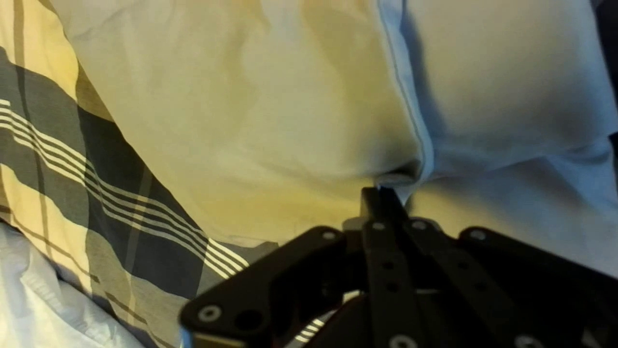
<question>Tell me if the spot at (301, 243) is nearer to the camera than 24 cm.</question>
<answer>yes</answer>
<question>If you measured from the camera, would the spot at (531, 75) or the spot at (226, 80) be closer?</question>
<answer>the spot at (531, 75)</answer>
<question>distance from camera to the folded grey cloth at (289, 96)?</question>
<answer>18.4 cm</answer>
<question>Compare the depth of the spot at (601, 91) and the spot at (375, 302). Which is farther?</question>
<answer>the spot at (601, 91)</answer>
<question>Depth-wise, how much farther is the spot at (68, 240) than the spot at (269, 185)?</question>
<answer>21.9 cm</answer>
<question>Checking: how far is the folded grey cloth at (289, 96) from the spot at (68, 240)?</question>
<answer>39.9 cm</answer>
